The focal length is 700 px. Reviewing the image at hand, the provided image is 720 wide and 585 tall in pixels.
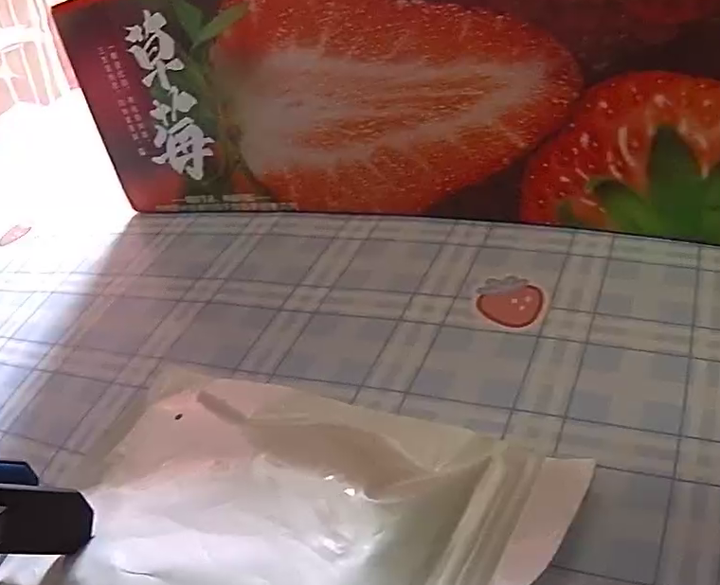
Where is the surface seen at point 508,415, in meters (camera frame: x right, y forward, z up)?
(0.045, 0.211, -0.037)

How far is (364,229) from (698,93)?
0.155 metres

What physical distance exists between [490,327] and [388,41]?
0.117 metres

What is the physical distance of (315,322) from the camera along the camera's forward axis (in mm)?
269

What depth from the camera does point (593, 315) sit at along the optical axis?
0.239m

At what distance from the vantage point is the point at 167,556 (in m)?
0.176

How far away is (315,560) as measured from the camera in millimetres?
167

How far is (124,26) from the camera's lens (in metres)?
0.305

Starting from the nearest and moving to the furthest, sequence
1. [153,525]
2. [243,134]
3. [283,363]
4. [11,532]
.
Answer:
[11,532]
[153,525]
[283,363]
[243,134]

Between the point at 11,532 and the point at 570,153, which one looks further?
the point at 570,153

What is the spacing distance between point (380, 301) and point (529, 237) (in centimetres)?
6.8

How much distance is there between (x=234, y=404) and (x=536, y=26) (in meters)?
0.168

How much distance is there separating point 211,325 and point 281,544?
0.129 m

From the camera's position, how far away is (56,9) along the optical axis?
0.314 meters

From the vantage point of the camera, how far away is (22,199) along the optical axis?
47.5cm

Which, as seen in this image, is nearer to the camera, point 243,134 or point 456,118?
point 456,118

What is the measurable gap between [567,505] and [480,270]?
119 mm

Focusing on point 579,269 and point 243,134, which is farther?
point 243,134

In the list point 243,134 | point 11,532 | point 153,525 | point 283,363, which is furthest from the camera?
point 243,134

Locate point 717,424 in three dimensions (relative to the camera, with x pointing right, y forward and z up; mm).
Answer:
(106, 189, -35)

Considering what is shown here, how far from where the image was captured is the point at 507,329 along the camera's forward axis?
0.242 m

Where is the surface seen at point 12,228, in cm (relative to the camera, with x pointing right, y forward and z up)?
(-23.0, 43.4, 5.2)

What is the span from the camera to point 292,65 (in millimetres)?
287
